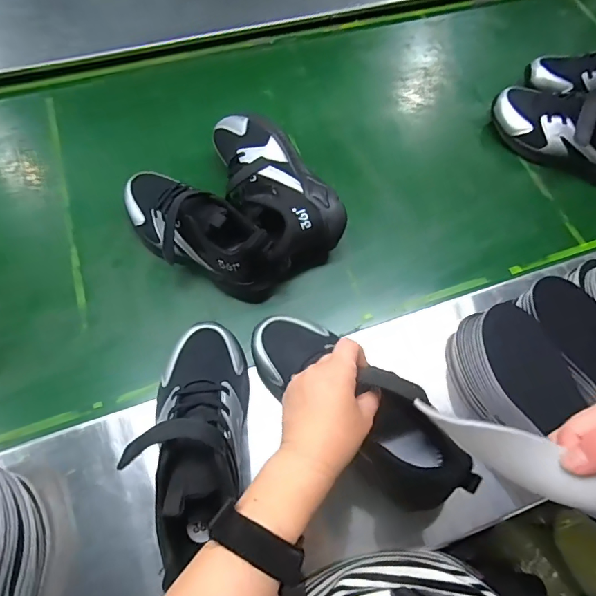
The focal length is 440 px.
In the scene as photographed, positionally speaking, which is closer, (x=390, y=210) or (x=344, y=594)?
(x=344, y=594)

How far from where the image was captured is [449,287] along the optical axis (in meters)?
0.574

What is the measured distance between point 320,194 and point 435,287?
0.641 feet

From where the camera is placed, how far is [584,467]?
259 mm

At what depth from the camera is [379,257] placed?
0.587m

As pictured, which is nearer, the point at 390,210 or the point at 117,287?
the point at 117,287

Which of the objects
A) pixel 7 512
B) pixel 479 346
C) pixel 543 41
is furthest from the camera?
pixel 543 41

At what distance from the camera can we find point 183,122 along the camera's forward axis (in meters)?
0.683

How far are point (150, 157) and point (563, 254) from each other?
0.605 meters

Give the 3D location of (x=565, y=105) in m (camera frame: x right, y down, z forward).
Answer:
(0.375, -0.270, 0.618)

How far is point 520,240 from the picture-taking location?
0.623m

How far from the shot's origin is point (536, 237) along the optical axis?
2.052ft

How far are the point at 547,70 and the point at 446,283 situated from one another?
0.389 meters

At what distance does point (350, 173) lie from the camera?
2.154ft

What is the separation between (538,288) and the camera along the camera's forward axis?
1.619ft

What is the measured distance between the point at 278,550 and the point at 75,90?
27.93 inches

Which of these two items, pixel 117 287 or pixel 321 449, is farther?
pixel 117 287

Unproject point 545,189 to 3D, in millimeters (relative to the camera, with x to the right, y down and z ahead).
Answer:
(367, -162, 653)

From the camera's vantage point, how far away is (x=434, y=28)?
2.558 feet

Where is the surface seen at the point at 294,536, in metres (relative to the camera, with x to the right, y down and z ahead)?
(-0.002, 0.151, 0.278)

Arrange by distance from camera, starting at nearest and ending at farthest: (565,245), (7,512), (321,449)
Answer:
(321,449), (7,512), (565,245)

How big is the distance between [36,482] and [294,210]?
0.395 metres

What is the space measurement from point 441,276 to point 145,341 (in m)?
0.390
